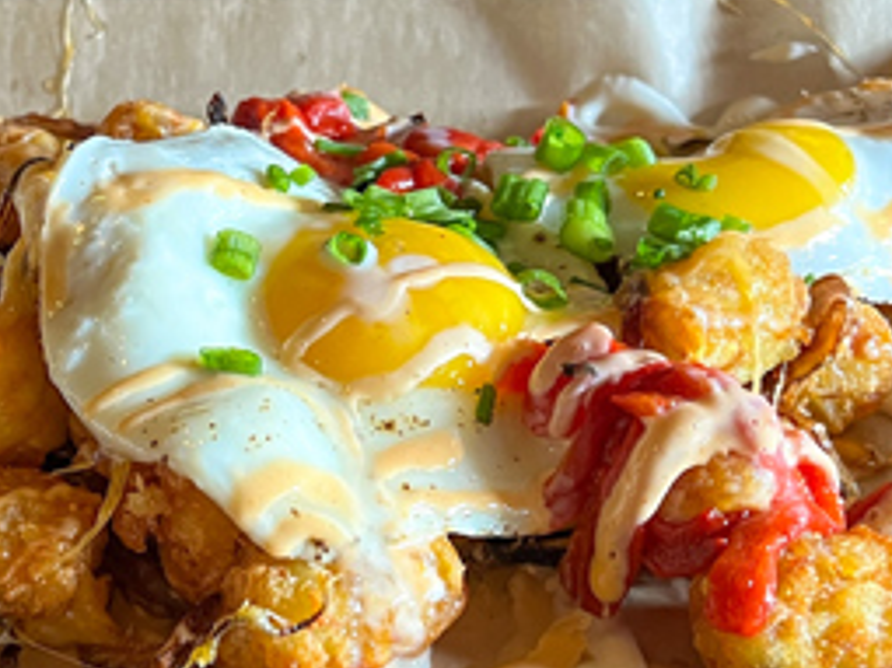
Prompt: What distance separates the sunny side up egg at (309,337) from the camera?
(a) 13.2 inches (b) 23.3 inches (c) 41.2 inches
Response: a

